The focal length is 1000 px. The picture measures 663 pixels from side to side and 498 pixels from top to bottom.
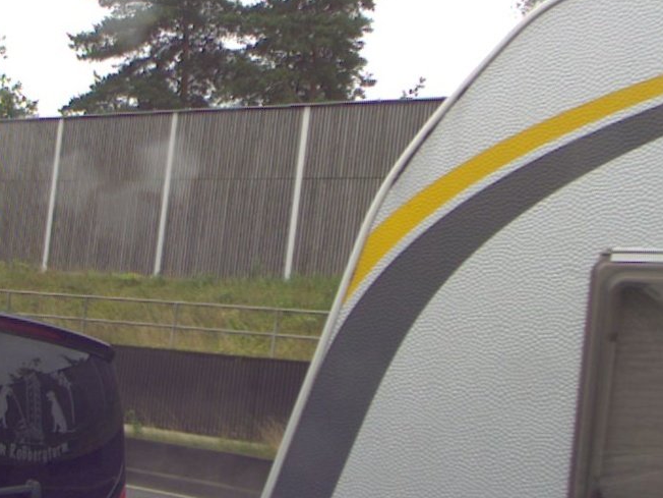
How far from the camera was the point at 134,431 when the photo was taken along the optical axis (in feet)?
8.83

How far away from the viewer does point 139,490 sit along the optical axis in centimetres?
268

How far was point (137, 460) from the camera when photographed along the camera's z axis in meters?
2.77

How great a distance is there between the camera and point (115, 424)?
2.65 meters
